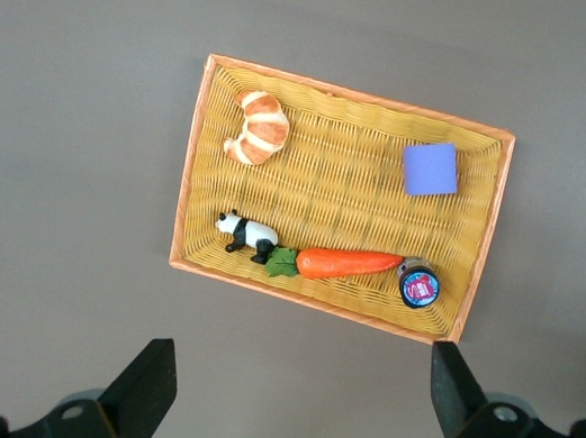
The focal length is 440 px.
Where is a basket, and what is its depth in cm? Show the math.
Position in the image: (331, 192)
Edge pixels: (186, 161), (489, 242)
Apparent size = √((489 − 186)² + (242 − 161)²) = 314 px
Real size ≈ 39.5 cm
Depth = focal length × real size / apparent size = 440 × 39.5 / 314 = 55.4 cm
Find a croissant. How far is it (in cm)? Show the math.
Position in the image: (266, 127)
Edge pixels: (249, 164), (267, 92)
Apparent size = √((267 − 249)² + (164 − 92)²) = 74 px
Real size ≈ 9.7 cm
Depth = focal length × real size / apparent size = 440 × 9.7 / 74 = 57.7 cm
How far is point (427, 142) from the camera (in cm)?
58.5
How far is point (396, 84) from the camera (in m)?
0.591
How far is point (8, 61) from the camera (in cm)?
64.2
